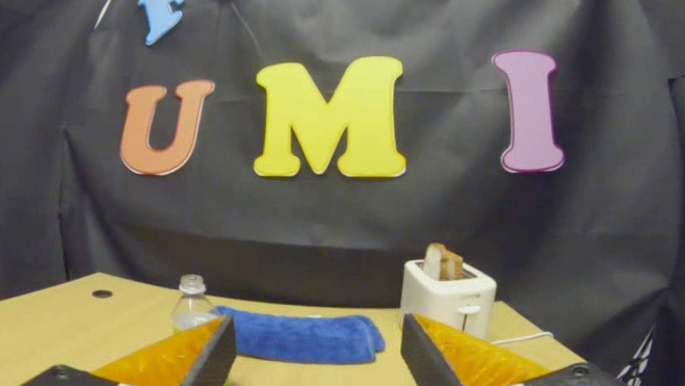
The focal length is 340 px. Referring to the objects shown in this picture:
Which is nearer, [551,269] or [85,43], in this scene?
[551,269]

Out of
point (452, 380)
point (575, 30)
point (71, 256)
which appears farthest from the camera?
point (71, 256)

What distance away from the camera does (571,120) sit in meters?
0.60

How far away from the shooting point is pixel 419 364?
117mm

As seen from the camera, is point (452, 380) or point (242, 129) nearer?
point (452, 380)

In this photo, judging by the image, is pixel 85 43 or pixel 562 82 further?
pixel 85 43

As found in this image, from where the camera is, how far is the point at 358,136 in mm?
729

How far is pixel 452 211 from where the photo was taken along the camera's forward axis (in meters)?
0.69

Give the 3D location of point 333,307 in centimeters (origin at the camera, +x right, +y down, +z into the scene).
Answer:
(-1.9, 31.2, 75.4)

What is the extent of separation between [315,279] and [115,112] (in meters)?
0.83

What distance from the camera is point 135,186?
2.665 feet

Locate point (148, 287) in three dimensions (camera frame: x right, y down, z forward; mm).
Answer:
(-523, 304, 762)

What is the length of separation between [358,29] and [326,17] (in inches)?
3.88

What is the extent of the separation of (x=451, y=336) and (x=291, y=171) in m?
0.67

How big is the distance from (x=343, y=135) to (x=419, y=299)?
0.43 m

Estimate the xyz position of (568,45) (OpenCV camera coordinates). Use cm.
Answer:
(56.5, -39.3, 59.6)

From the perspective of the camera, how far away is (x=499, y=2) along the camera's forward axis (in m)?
0.65

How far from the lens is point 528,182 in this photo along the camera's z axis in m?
0.64

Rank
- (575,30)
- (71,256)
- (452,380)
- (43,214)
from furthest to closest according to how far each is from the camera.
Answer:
(71,256)
(43,214)
(575,30)
(452,380)

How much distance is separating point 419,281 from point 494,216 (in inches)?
10.01

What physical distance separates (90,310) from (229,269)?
375 mm

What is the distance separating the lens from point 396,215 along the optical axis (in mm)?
713

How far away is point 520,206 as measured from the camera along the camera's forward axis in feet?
2.15
